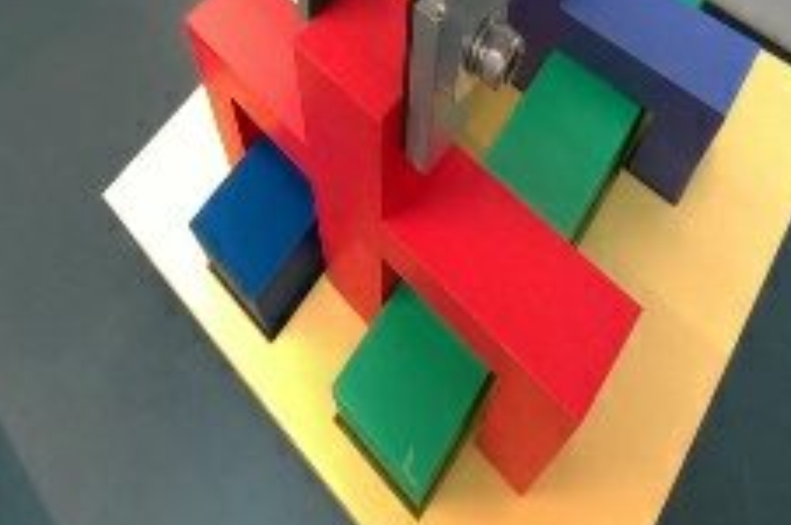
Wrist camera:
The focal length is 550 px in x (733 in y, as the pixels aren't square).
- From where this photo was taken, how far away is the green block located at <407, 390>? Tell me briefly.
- 6.7 inches from the camera.
